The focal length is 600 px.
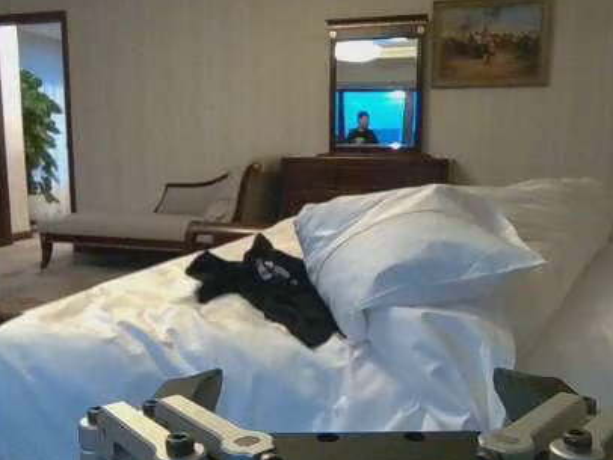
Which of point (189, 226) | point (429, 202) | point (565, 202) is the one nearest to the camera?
point (429, 202)

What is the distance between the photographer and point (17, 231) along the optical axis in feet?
18.885

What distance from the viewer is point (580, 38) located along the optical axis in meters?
3.896

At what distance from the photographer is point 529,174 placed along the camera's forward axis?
13.406 feet

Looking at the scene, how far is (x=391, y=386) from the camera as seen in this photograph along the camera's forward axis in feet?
2.695

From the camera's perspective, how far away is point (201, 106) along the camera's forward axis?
4.774 metres

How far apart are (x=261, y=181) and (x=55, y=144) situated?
2.656 metres

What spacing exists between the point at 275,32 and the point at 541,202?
336.6 cm

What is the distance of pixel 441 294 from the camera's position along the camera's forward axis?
904mm

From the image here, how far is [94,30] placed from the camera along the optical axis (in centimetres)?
497.9

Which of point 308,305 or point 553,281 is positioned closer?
point 308,305

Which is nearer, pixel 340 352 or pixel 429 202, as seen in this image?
pixel 340 352

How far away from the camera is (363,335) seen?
90.3 cm

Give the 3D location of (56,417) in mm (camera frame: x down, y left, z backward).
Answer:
(291, 387, -925)

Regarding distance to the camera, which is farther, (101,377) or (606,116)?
(606,116)

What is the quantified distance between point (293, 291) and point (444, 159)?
9.425 ft

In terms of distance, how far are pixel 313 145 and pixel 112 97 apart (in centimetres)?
178.6

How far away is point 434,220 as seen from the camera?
970 millimetres

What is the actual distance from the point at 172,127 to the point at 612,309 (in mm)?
4137

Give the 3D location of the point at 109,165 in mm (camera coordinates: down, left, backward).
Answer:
(-547, 1662, -5096)

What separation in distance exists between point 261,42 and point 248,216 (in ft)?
4.610

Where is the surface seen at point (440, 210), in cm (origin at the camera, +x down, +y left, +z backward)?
(-3.3, -23.0, -101.8)

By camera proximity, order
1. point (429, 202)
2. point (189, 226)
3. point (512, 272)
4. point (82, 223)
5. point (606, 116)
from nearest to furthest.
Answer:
point (512, 272)
point (429, 202)
point (189, 226)
point (606, 116)
point (82, 223)
